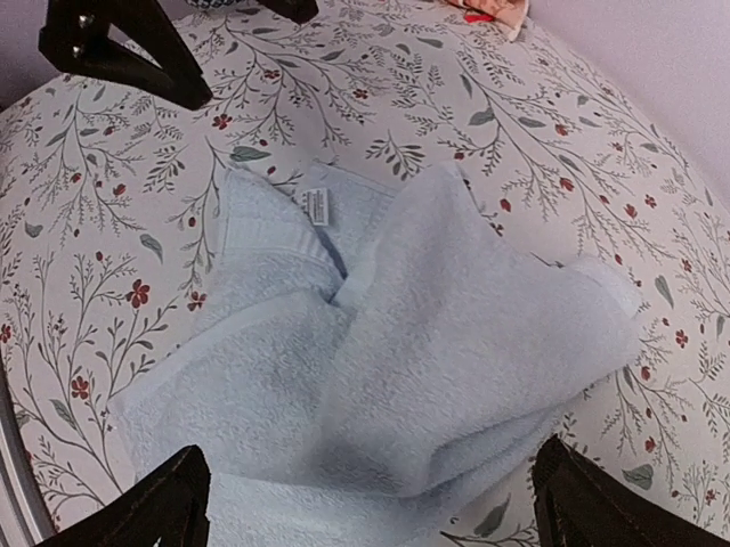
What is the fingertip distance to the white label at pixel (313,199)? 19.9cm
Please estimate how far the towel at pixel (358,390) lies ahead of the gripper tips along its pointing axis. 7.1cm
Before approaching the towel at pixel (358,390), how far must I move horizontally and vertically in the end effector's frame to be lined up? Left 0.5cm, down 3.6cm
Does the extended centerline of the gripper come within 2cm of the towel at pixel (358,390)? Nope
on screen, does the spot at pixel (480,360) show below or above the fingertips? Above
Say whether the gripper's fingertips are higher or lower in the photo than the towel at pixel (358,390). Lower
